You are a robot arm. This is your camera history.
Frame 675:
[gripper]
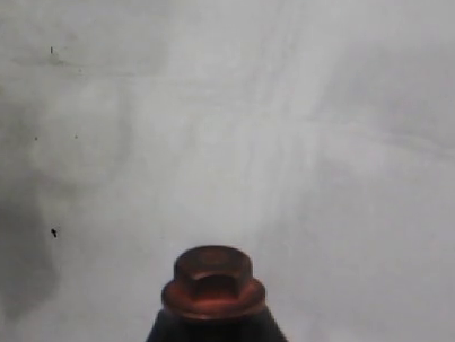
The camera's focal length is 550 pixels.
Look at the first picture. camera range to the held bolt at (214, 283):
4 in
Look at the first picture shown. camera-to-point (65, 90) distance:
10 in
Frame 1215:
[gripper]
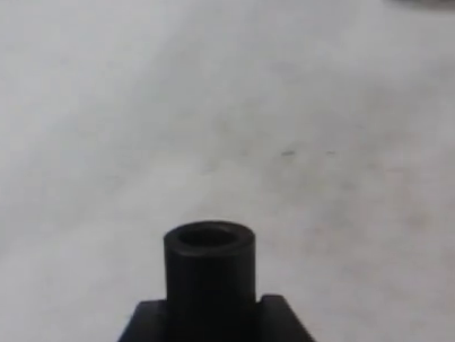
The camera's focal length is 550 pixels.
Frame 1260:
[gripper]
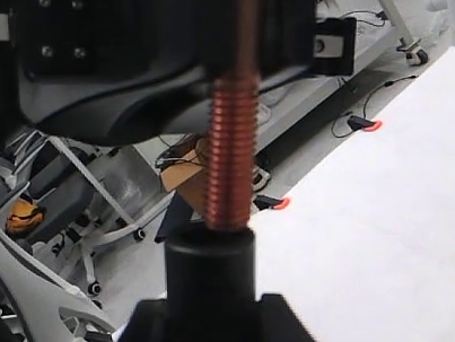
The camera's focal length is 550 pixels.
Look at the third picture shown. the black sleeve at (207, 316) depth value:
4 in
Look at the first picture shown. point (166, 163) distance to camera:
10 in
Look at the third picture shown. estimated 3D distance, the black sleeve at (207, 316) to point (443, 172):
20 in
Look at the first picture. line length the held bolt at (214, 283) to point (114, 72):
7 in
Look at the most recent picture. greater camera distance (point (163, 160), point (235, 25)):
point (163, 160)
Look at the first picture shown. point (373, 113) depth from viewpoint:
10 in
